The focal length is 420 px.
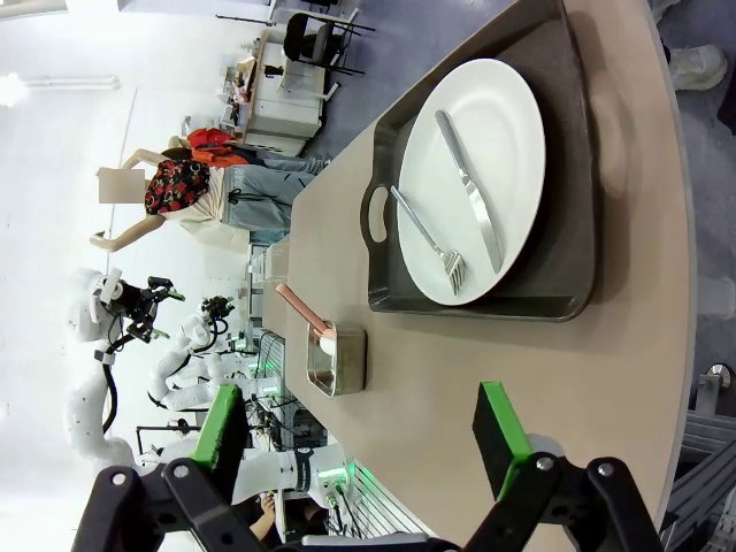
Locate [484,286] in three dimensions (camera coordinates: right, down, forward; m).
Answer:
(0.104, 0.004, 0.367)

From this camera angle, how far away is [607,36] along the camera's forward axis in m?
0.252

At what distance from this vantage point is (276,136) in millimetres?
4216

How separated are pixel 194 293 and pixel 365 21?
3275 millimetres

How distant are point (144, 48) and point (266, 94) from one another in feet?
5.710

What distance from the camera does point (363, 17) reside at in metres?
3.262

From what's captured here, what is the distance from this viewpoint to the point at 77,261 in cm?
375.5

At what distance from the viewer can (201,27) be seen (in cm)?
387.7

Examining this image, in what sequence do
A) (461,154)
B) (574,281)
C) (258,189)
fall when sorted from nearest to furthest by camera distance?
(574,281) < (461,154) < (258,189)

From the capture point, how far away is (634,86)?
236mm

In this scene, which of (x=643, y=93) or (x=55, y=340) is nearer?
(x=643, y=93)

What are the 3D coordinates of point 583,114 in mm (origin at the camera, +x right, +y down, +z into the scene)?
(160, -126, 267)

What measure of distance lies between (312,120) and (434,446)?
3.942 m

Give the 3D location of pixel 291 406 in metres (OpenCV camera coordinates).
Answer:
(-0.424, 0.671, 2.163)

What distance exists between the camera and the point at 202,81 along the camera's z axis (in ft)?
13.345

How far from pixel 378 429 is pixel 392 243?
0.282m

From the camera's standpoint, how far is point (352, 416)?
0.720 m

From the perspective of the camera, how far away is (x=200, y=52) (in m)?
3.965

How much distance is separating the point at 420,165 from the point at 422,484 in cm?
40.3

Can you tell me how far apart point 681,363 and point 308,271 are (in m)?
0.915

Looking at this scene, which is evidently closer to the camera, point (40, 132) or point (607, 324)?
point (607, 324)

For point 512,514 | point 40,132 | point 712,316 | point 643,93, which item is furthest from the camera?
point 40,132

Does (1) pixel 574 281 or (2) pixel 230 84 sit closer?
(1) pixel 574 281
